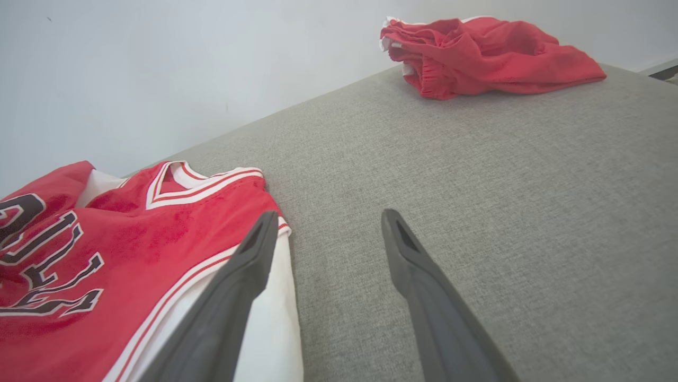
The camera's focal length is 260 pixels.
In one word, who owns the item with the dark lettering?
Unknown

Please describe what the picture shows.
A red jersey with white trim and a crumpled red garment lie on a grey fabric-like surface beside a pale wall, with two dark gripper fingers in the foreground.

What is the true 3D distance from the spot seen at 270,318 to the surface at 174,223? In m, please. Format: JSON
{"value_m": 0.128}

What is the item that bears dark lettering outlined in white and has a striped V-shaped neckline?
It is a red sports jersey with white trim.

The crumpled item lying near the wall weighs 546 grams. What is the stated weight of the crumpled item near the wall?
546 grams

